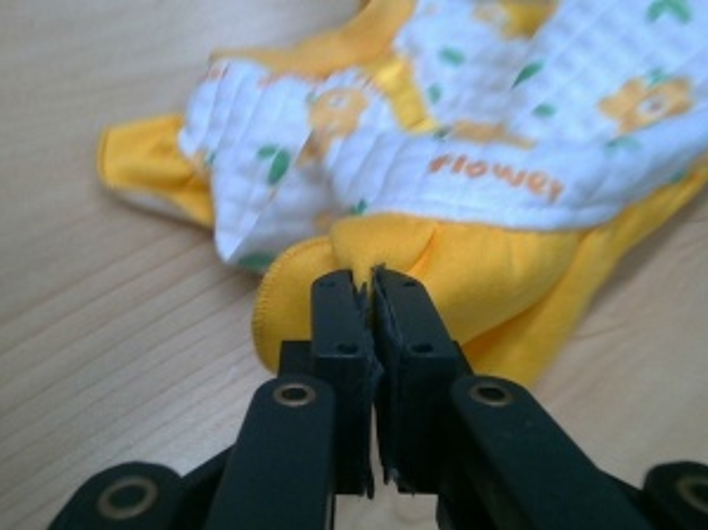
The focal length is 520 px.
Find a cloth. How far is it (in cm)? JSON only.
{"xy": [474, 136], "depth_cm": 17.6}
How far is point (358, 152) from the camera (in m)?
0.19
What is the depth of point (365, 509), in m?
0.16
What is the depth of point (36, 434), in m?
0.16
